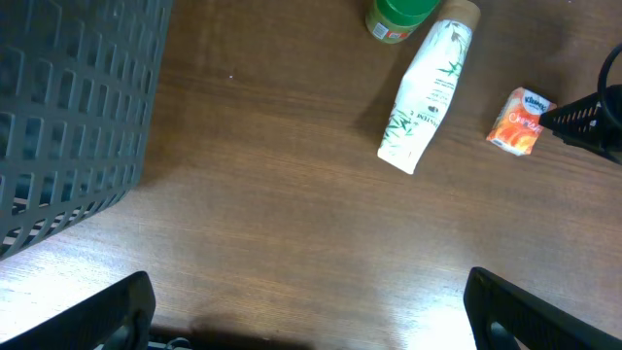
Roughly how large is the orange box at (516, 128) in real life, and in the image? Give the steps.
Actual size ≈ 8.0 cm
Edge pixels: (505, 150), (536, 94)
Size in pixels = sqrt((536 - 505)^2 + (150 - 94)^2) = 64 px
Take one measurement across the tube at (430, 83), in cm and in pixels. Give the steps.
Actual size ≈ 6.3 cm
Edge pixels: (405, 75), (453, 92)
Size in pixels = sqrt((453 - 405)^2 + (92 - 75)^2) = 51 px
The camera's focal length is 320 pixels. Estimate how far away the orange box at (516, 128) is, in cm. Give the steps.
Depth = focal length * actual size / size in pixels = 320 * 8.0 / 64 = 40.0 cm
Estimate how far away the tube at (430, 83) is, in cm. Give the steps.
Depth = focal length * actual size / size in pixels = 320 * 6.3 / 51 = 39.5 cm
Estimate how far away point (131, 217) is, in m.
0.41
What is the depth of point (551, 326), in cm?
6.3
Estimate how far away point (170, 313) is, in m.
0.42
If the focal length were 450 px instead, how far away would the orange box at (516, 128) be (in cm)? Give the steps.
Depth = focal length * actual size / size in pixels = 450 * 8.0 / 64 = 56.2 cm
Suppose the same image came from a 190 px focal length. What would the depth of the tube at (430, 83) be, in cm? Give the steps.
Depth = focal length * actual size / size in pixels = 190 * 6.3 / 51 = 23.5 cm
